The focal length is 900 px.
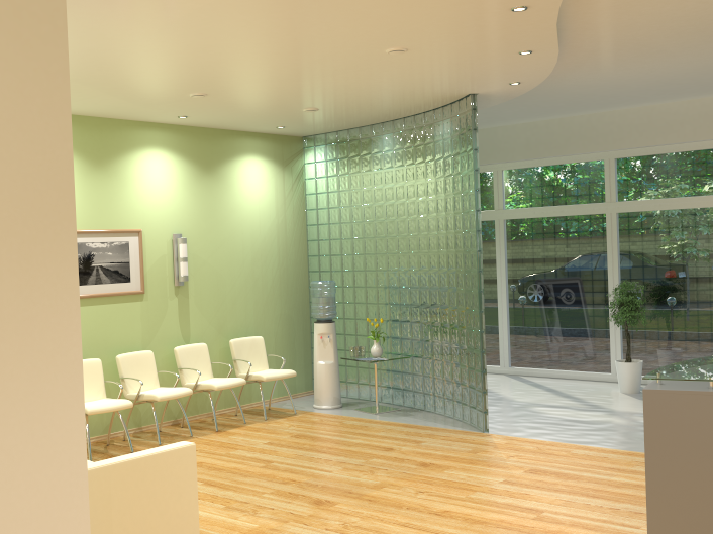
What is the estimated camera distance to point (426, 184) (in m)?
9.99

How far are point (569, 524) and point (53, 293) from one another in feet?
12.2

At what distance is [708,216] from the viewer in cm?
1108

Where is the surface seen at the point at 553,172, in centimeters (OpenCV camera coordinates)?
(267, -129, 1232)

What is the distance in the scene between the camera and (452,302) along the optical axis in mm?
9603

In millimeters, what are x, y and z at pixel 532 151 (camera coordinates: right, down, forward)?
(2391, -1567, 12362)

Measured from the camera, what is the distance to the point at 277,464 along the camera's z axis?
7857 mm

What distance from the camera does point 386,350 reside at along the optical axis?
1074 centimetres

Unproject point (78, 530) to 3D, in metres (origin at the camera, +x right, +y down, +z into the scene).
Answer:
(-1.34, 1.27, 4.23)

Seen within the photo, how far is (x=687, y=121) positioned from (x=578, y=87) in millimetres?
2105

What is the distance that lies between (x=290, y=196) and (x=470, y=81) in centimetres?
379

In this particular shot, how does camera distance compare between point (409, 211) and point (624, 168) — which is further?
point (624, 168)

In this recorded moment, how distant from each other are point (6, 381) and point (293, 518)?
286cm

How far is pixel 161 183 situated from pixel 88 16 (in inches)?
177

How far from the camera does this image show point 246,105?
8913 mm

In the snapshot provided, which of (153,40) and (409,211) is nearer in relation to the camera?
(153,40)

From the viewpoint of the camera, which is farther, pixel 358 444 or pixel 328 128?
pixel 328 128

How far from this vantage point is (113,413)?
875 cm

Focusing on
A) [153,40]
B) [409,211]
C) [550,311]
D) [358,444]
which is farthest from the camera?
[550,311]

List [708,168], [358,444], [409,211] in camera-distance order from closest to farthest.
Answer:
[358,444] < [409,211] < [708,168]

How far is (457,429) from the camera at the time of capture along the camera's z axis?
9.16m

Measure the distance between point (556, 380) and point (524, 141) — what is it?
3267 mm

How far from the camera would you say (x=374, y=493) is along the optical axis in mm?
6870
